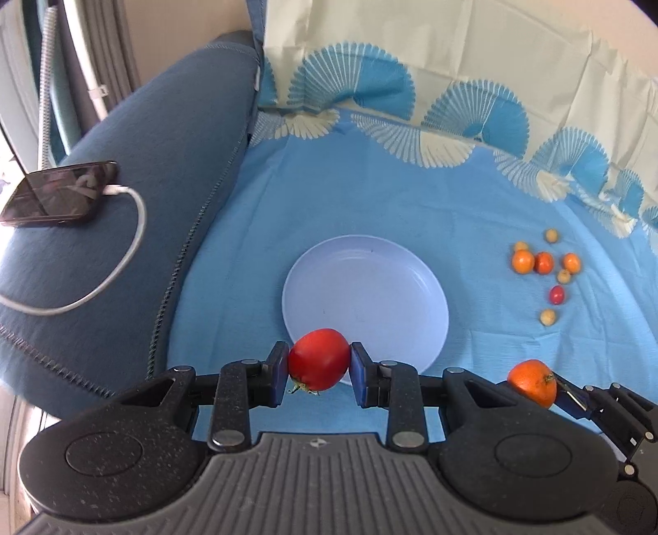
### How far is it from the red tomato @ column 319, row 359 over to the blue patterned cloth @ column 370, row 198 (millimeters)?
369

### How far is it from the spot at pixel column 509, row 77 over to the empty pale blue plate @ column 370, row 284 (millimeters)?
533

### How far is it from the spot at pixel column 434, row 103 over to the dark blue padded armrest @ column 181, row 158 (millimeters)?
480

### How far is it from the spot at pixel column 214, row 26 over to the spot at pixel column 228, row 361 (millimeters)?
798

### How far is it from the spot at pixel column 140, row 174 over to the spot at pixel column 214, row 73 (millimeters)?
265

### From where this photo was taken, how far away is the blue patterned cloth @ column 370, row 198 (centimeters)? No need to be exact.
45

